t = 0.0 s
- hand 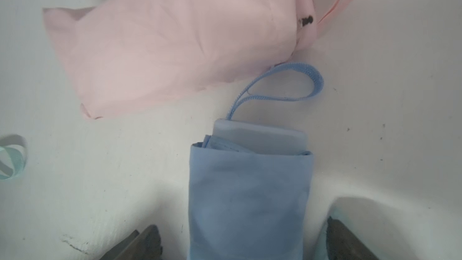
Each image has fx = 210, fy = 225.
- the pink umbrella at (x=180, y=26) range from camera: 11.8 centimeters
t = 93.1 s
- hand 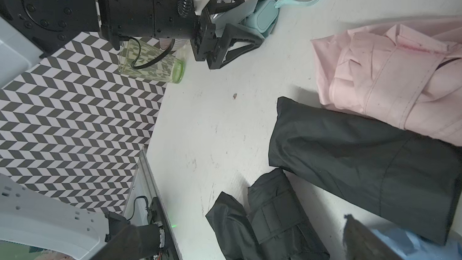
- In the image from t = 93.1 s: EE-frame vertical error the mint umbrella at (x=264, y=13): 7.3 centimeters up
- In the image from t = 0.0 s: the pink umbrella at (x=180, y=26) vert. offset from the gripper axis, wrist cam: 7.6 centimeters up
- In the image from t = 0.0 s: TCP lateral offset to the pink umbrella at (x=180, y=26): 2.6 centimeters to the left
